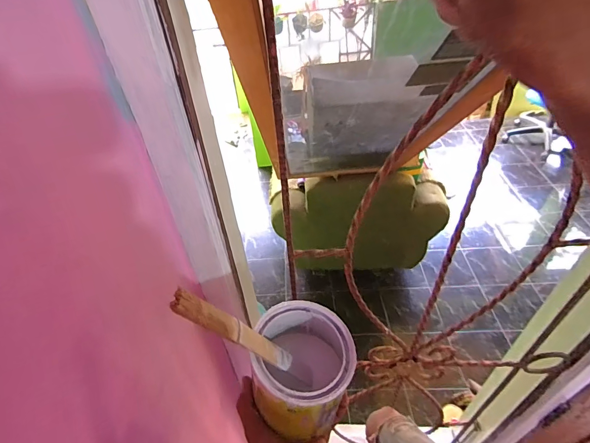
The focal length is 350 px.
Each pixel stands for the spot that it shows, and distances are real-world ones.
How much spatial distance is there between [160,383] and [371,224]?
2003 millimetres

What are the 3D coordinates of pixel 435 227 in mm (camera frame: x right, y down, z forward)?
(815, 29, 2150)

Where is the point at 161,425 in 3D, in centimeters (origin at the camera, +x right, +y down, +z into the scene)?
(-15.3, 22.9, 39.3)

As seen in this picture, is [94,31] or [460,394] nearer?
[94,31]

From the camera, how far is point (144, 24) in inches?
10.53

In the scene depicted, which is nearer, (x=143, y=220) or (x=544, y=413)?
(x=143, y=220)

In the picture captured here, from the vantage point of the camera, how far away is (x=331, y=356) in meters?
0.431

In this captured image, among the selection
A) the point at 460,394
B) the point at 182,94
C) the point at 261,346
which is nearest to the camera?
the point at 182,94

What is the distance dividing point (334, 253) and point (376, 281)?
6.107ft

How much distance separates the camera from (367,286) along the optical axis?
7.495 ft

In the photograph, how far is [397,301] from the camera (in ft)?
7.539

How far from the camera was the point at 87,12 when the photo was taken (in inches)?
9.96

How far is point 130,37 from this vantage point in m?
0.272

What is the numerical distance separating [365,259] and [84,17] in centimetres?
227.0

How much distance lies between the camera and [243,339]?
0.333m

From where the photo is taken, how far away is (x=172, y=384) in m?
0.435

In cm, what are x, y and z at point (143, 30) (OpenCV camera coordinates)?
(-12.5, -15.8, 27.0)

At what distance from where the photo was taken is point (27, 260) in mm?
213

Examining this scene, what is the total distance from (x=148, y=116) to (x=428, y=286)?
93.36 inches

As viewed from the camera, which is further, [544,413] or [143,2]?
[544,413]

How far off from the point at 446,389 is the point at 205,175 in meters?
1.983

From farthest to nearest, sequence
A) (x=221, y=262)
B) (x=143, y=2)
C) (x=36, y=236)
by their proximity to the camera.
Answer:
(x=221, y=262) > (x=143, y=2) > (x=36, y=236)

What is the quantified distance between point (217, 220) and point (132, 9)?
24.8 centimetres
